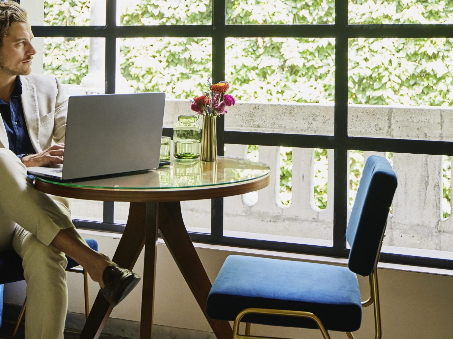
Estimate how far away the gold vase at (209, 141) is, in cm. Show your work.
Endpoints: (209, 115), (208, 161)
Real size ≈ 16.2 cm
Apparent size = √((209 − 208)² + (161 − 115)²) = 46 px
Focal length ≈ 570 px
Depth = focal length × real size / apparent size = 570 × 16.2 / 46 = 200.7 cm
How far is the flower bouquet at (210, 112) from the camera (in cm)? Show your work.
Endpoints: (226, 81), (201, 159)
Real size ≈ 28.7 cm
Apparent size = √((226 − 201)² + (159 − 81)²) = 82 px
Depth = focal length × real size / apparent size = 570 × 28.7 / 82 = 199.5 cm
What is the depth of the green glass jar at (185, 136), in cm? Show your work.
Endpoints: (187, 115), (187, 159)
Real size ≈ 15.4 cm
Apparent size = 159 − 115 = 44 px
Depth = focal length × real size / apparent size = 570 × 15.4 / 44 = 199.5 cm
